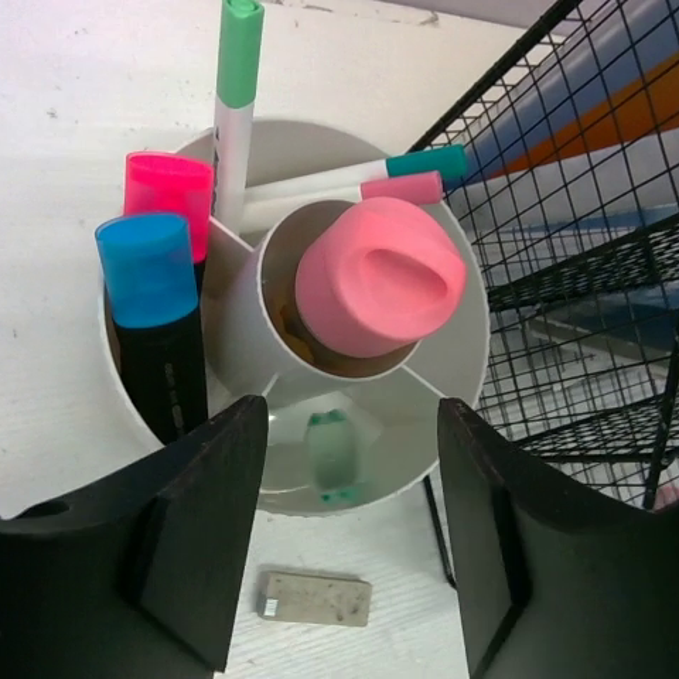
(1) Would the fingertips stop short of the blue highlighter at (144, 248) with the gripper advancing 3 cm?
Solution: yep
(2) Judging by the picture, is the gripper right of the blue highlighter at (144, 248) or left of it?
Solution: right
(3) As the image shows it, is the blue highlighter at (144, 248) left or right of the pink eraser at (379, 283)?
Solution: left
